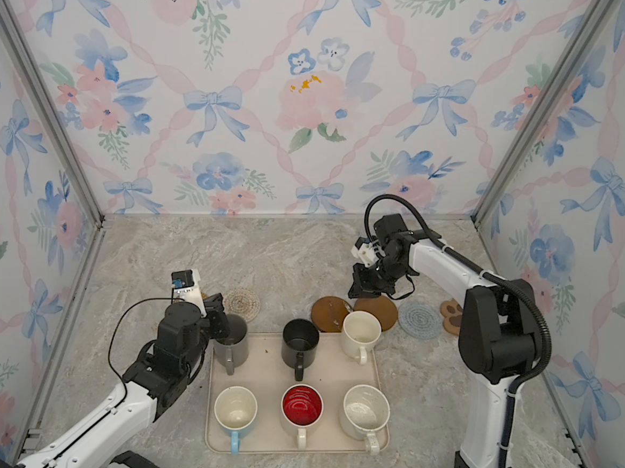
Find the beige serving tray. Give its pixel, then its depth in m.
(333, 372), 0.918 m
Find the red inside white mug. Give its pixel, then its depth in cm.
(302, 404), 85.4 cm
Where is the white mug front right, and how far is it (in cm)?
(365, 408), 85.3 cm
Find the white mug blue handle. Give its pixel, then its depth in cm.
(235, 408), 84.4 cm
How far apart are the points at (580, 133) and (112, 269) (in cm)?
118.2
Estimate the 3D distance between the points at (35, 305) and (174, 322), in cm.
52.4
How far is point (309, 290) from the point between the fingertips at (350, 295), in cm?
12.3
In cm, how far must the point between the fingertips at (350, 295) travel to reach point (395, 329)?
14.3
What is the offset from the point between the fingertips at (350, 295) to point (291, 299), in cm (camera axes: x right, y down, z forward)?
-14.1, 1.7, 6.0
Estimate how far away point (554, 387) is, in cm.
94.5
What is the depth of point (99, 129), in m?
1.033
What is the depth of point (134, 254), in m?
1.140
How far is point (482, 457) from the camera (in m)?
0.633
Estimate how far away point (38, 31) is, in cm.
84.8
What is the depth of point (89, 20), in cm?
83.4
